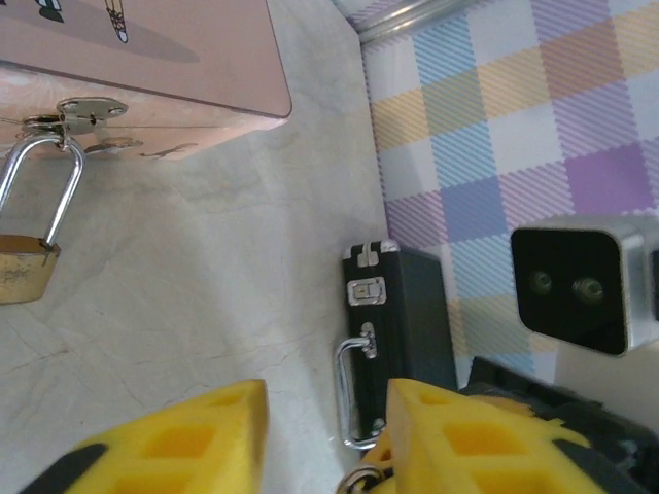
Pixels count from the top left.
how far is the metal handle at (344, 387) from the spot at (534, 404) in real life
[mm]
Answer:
about 274 millimeters
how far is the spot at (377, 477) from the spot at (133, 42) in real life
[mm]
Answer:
about 157 millimeters
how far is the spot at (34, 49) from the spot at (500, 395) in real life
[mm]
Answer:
about 186 millimeters
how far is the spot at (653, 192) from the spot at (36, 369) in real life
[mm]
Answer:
about 660 millimeters
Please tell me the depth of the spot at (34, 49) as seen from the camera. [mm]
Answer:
about 109 millimeters
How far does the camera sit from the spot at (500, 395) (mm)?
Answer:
about 150 millimeters
